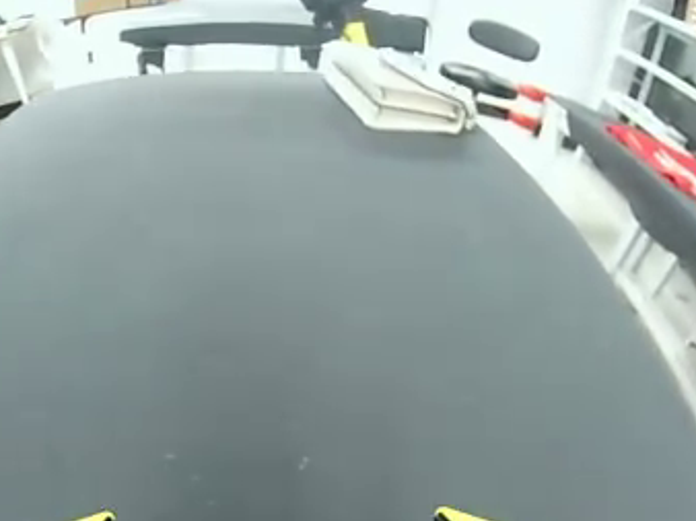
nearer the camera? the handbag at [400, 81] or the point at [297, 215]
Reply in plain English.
The point at [297, 215] is the nearer one.
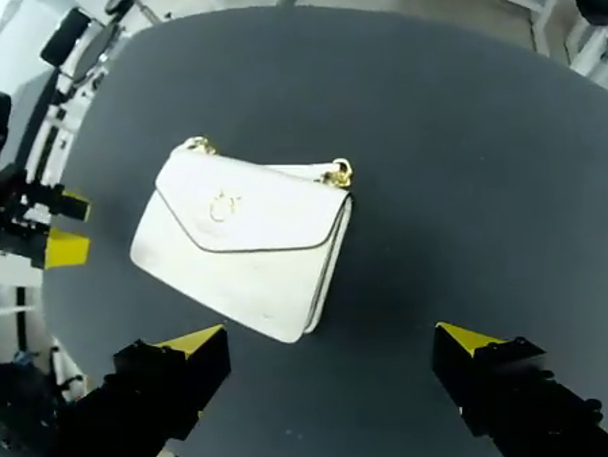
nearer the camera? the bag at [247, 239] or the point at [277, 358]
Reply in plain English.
The bag at [247, 239] is the nearer one.
